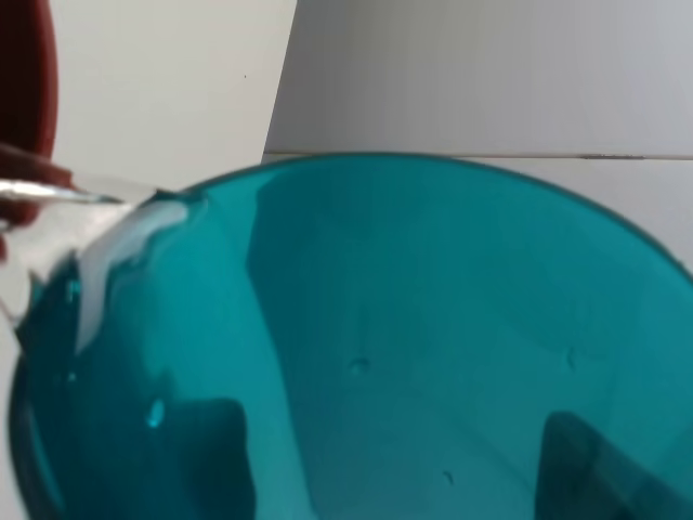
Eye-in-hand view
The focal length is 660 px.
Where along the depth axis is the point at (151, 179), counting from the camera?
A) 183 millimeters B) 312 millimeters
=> B
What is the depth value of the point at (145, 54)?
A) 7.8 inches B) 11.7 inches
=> B
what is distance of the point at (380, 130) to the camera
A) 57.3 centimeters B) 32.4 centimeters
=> A
